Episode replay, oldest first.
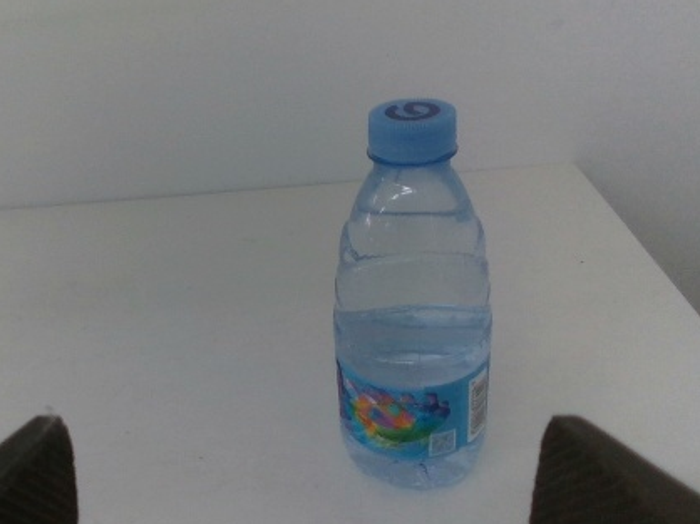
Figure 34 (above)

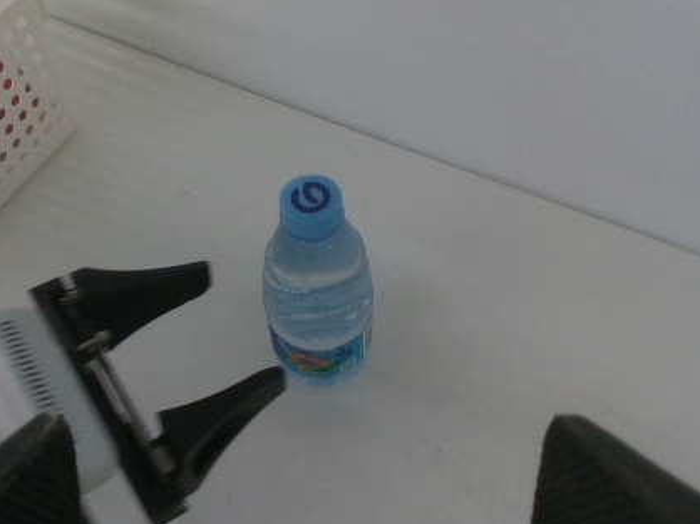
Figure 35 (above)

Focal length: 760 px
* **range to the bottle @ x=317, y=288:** 0.40 metres
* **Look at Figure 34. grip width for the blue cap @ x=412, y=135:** 0.03 metres
